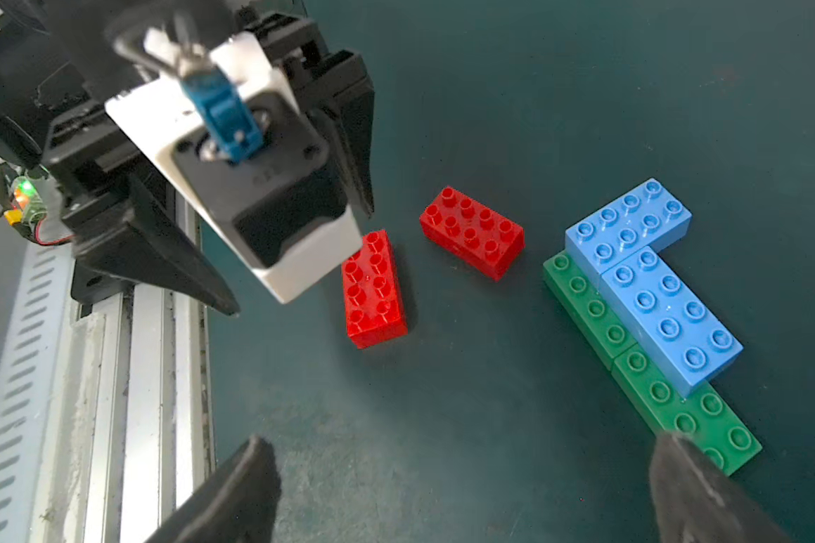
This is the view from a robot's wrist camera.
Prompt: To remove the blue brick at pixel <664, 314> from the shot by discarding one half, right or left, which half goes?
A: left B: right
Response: B

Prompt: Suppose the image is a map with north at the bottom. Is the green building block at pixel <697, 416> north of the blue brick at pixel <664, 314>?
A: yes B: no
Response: A

